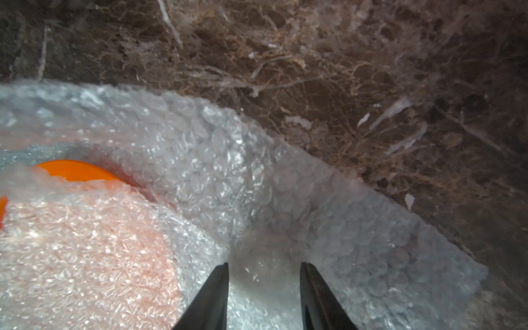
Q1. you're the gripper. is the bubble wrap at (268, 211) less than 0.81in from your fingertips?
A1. nope

